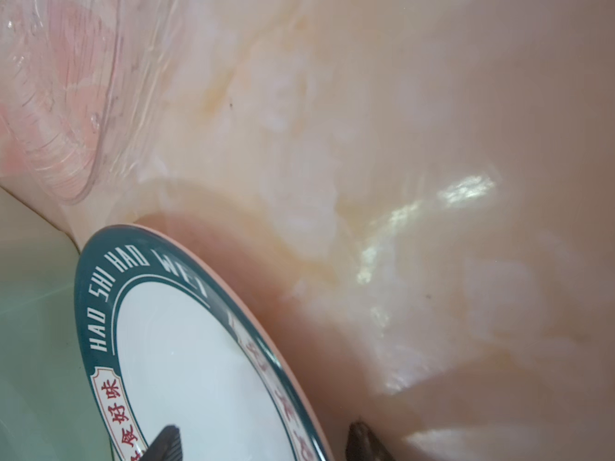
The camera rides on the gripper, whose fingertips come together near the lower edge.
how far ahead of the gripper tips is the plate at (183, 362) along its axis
0.050 meters

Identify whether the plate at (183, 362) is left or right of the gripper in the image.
left

